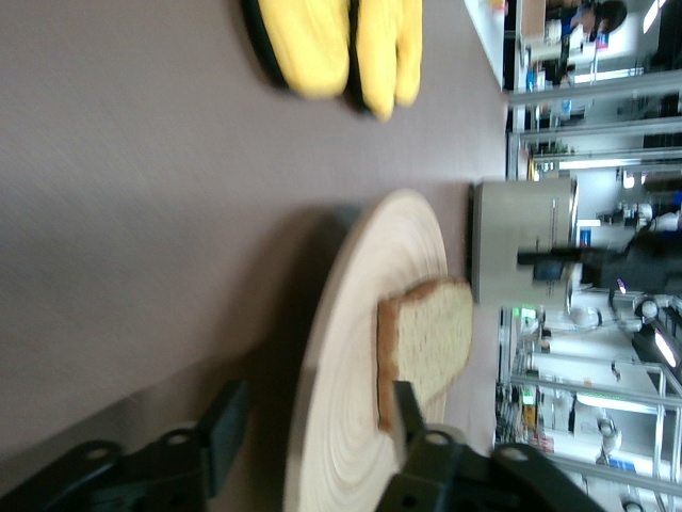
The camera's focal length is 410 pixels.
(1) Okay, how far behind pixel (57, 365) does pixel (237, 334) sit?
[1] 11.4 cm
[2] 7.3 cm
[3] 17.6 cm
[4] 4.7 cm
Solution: 2
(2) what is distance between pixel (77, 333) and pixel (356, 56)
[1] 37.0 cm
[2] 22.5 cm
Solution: 2
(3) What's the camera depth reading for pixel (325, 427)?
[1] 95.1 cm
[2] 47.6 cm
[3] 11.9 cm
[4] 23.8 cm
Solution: 4
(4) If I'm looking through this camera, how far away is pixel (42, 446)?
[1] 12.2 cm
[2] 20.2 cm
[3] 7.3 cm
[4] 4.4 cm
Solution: 1
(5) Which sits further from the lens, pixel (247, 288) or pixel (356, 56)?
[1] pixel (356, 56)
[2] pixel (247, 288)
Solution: 1
